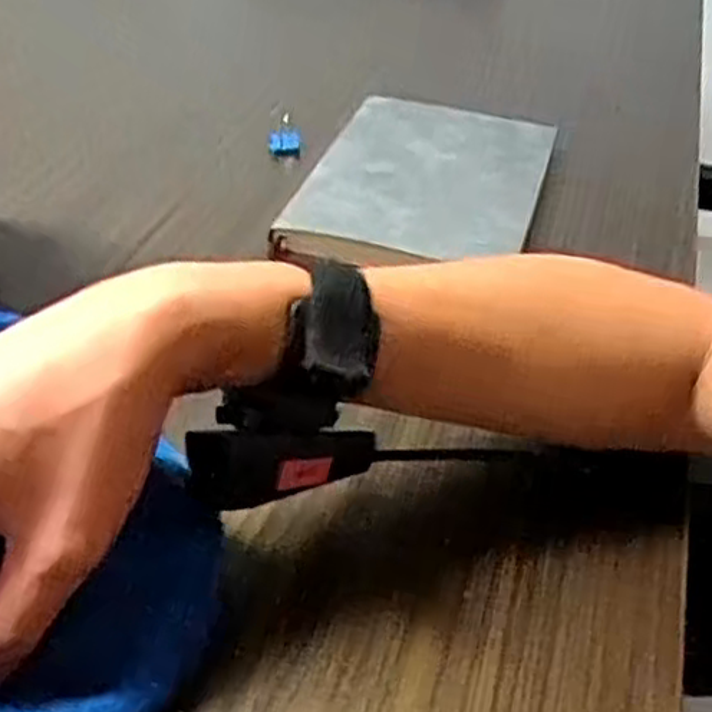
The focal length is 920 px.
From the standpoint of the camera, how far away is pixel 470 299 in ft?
1.135

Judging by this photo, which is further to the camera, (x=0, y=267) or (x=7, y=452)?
(x=0, y=267)

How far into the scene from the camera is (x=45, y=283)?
574 mm

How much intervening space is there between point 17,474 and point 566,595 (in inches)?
8.13

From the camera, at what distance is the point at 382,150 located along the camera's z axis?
0.635 metres

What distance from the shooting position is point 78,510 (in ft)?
0.906

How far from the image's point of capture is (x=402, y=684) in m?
0.321

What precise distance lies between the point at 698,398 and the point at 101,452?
0.774 ft

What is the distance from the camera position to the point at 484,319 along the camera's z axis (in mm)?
348

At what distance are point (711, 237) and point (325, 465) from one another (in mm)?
820

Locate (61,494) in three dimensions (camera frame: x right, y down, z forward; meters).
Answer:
(-0.088, 0.042, 0.277)

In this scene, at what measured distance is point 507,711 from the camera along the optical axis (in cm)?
31.4

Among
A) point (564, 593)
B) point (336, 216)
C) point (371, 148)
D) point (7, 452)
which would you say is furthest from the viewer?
point (371, 148)

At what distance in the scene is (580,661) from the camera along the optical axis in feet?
1.089

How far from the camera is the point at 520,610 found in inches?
13.47

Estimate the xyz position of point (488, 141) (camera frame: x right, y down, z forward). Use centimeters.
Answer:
(9.2, -14.5, 64.9)

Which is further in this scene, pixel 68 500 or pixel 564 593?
pixel 564 593

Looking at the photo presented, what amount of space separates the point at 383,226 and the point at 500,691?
0.310 m

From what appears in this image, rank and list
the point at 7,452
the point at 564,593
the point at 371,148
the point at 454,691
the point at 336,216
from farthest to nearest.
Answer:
the point at 371,148
the point at 336,216
the point at 564,593
the point at 454,691
the point at 7,452

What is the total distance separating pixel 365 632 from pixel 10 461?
0.142m

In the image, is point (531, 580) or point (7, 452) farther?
point (531, 580)

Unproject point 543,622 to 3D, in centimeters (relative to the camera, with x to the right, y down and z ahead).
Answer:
(7.2, 10.2, 34.2)

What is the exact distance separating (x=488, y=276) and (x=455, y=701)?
0.160m
